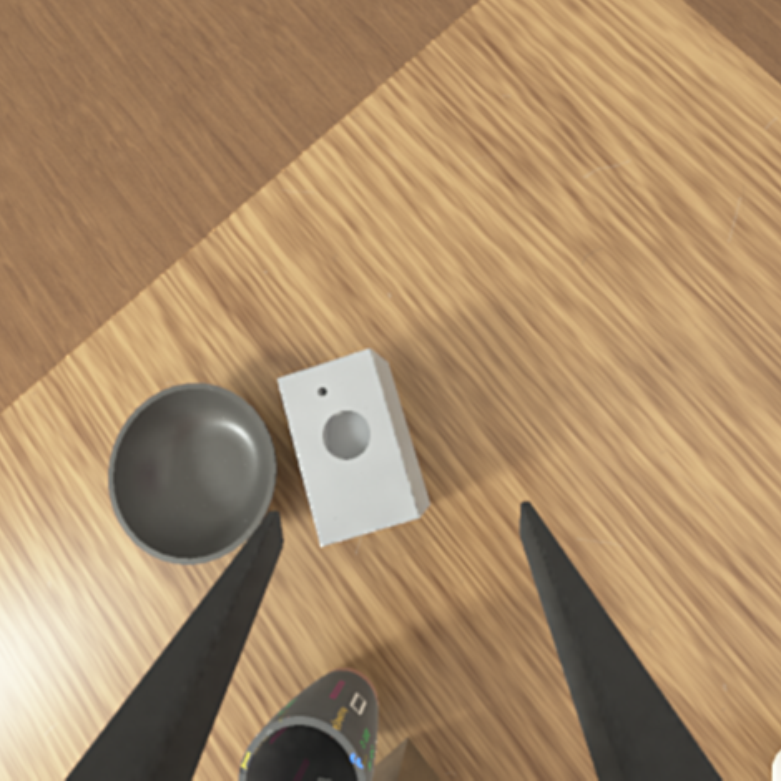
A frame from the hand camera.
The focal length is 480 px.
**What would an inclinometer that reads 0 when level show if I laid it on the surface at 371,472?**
0°.

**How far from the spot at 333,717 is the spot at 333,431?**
11.7 cm.

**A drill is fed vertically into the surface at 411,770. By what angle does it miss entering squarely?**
90°.

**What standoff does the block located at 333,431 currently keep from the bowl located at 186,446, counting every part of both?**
1.8 cm.

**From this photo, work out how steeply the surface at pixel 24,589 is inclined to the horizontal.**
0°.

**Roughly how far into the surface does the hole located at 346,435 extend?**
0.7 cm.

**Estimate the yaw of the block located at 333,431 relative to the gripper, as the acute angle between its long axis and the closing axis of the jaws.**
75°.

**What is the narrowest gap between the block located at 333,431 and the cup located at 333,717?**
6.2 cm.

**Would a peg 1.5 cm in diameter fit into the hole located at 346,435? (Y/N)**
Y.

